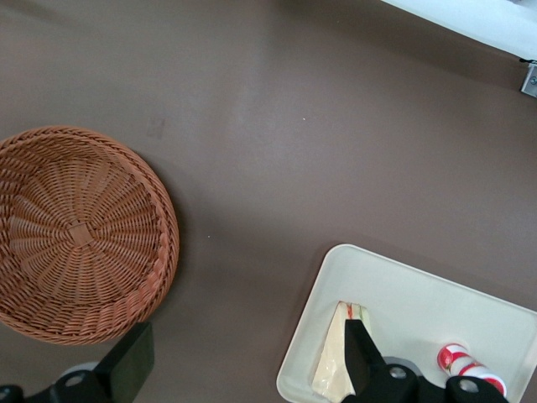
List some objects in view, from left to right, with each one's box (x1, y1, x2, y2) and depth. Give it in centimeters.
1. round wicker basket: [0, 127, 179, 344]; 46.8 cm
2. white rectangular tray: [277, 244, 537, 403]; 50.5 cm
3. red and white candy roll: [437, 343, 507, 397]; 48.2 cm

